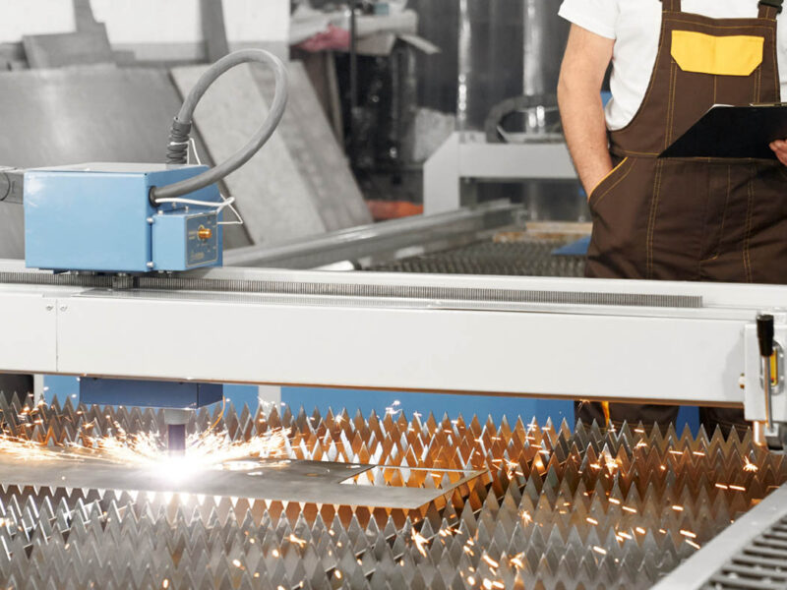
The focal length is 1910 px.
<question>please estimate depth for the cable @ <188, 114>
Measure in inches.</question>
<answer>Looks like 140.7 in.</answer>
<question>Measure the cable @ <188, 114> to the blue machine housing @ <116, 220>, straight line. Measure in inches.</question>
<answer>Roughly 11.1 in in a straight line.</answer>
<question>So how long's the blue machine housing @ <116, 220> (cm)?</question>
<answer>Around 35.1 cm long.</answer>
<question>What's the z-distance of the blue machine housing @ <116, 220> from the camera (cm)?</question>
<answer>Estimated at 341.5 cm.</answer>
